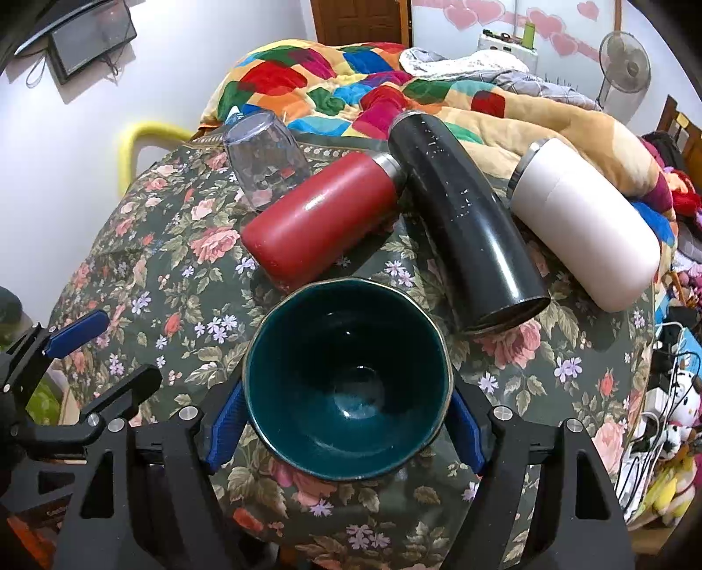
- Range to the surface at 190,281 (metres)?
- It's 0.224 metres away.
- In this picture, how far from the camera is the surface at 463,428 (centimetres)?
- The camera is 7.4 centimetres from the surface at 463,428.
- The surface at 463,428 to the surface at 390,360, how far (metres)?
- I'd say 0.050 metres.
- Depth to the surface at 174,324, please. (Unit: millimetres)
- Approximately 205 millimetres.
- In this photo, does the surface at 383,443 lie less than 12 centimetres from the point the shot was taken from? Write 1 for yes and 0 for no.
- 1
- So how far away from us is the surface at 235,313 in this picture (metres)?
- It's roughly 0.199 metres from the lens.
